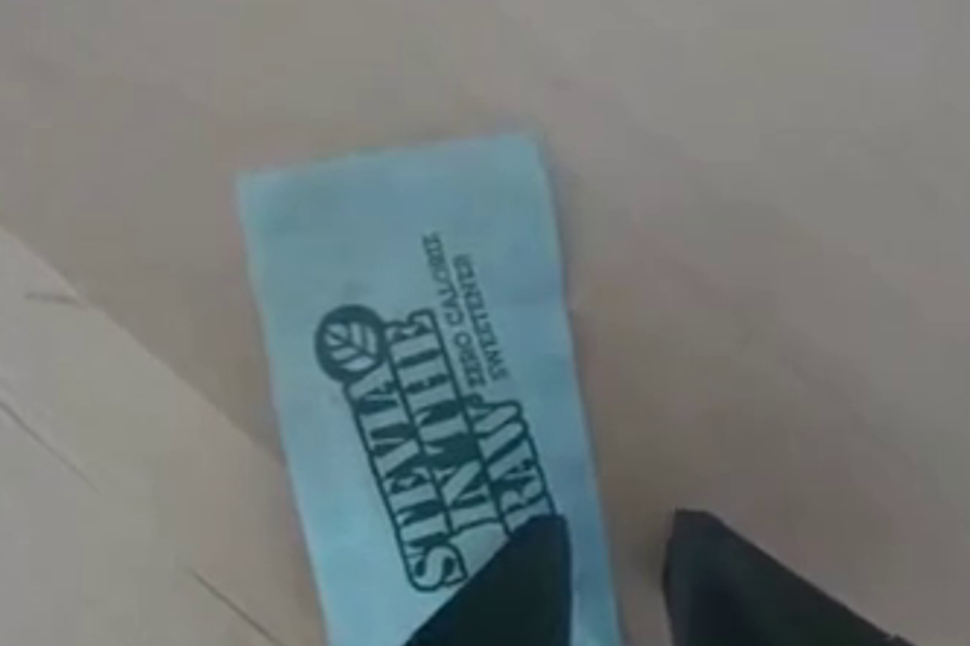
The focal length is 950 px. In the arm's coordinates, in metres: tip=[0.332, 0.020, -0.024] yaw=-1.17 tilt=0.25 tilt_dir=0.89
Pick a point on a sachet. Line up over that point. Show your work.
Sachet: at (448, 390)
Where the gripper would land: (636, 579)
Gap right in the image ≈ -0.019 m
Gap up in the image ≈ 0.022 m
Image right, in the arm's axes = (cos(yaw), sin(yaw)) = (cos(-1.17), sin(-1.17)) = (0.390, -0.921)
Image up, in the arm's axes = (-sin(yaw), cos(yaw)) = (0.921, 0.390)
Move = gap right * image right + gap up * image up = -0.019 * (0.390, -0.921) + 0.022 * (0.921, 0.390) = (0.013, 0.026) m
Target = tip + move = (0.332, 0.020) + (0.013, 0.026) = (0.345, 0.046) m
Distance to move = sqrt(0.013^2 + 0.026^2) = 0.029 m
Already lined up (within 0.02 m)? 0.029 >= 0.02, so no
